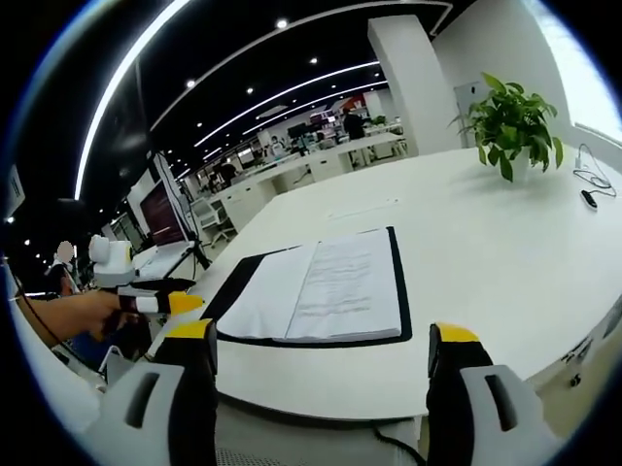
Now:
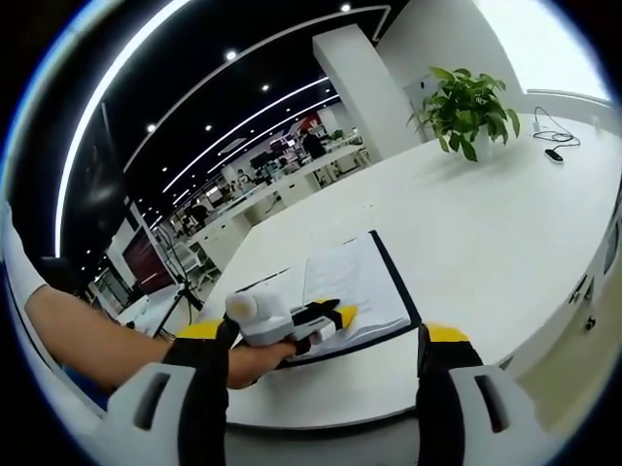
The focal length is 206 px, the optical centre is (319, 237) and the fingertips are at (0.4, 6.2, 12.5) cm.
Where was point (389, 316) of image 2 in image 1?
[382, 320]
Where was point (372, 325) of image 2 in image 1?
[363, 326]
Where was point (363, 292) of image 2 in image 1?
[364, 289]
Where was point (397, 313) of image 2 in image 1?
[391, 320]
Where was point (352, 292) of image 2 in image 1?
[353, 286]
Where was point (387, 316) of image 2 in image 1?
[380, 319]
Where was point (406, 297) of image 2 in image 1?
[404, 305]
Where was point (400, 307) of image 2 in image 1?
[395, 314]
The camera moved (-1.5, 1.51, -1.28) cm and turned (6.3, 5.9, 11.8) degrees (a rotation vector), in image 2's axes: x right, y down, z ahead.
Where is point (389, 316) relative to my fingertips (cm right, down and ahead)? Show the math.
Match in image 1: (382, 320)
Lens distortion: too large to triangulate
Depth by eye ≈ 27.9 cm
Right of the camera ≈ 10.5 cm
Down from the camera ≈ 11.7 cm
Offset = (right, down, depth) - fingertips = (10.5, 11.7, 27.9) - (0.4, 6.2, 12.5) = (10.1, 5.5, 15.4) cm
Between the fingers? no
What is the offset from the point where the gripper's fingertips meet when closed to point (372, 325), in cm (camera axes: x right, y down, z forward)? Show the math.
Match in image 1: (363, 326)
Lens distortion: too large to triangulate
Depth by eye ≈ 27.9 cm
Right of the camera ≈ 8.0 cm
Down from the camera ≈ 13.1 cm
Offset = (right, down, depth) - fingertips = (8.0, 13.1, 27.9) - (0.4, 6.2, 12.5) = (7.6, 6.9, 15.4) cm
Between the fingers? no
